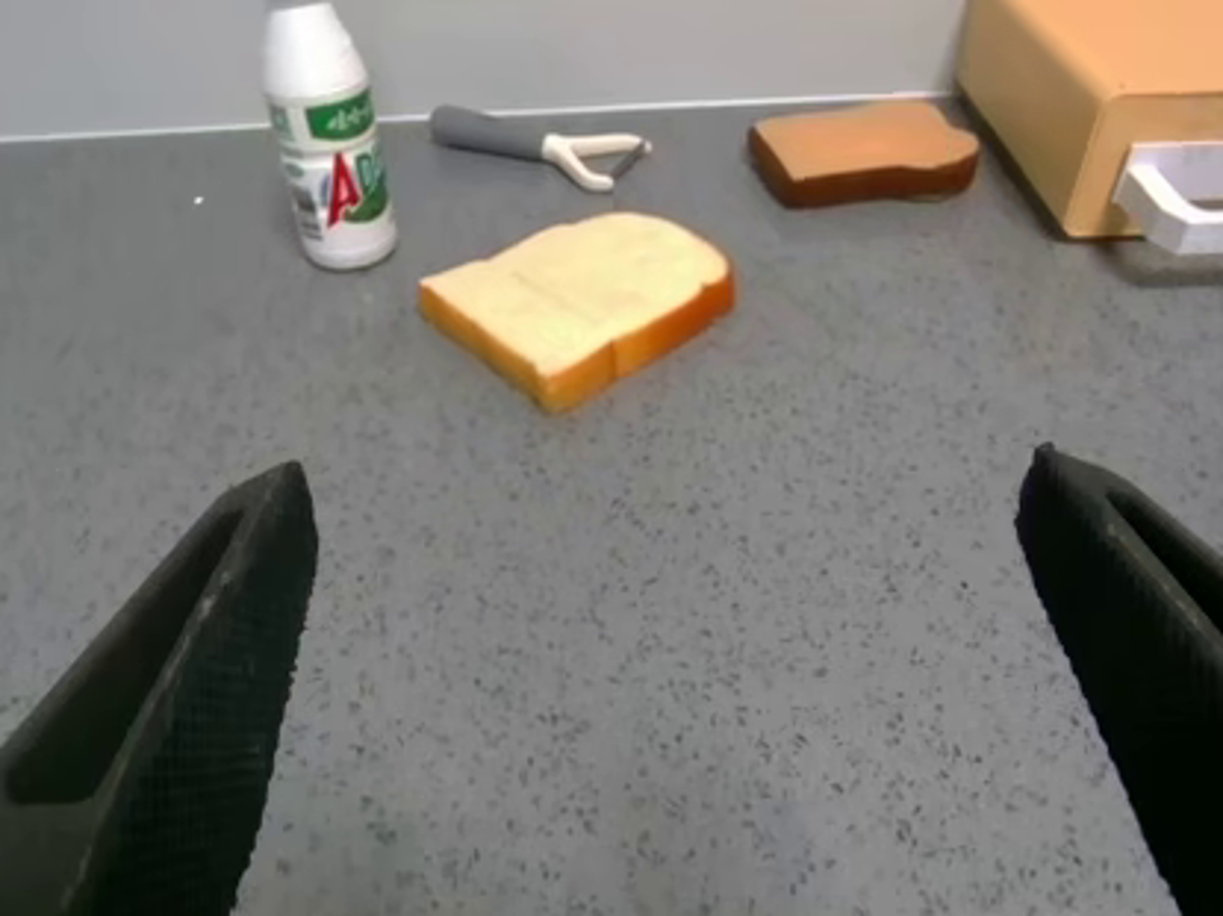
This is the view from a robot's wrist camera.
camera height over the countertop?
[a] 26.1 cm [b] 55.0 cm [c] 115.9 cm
[a] 26.1 cm
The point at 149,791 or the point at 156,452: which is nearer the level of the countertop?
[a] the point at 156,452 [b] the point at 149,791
[a] the point at 156,452
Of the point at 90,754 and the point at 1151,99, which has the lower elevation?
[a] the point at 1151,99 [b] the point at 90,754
[a] the point at 1151,99
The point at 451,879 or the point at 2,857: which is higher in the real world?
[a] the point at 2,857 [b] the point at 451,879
[a] the point at 2,857
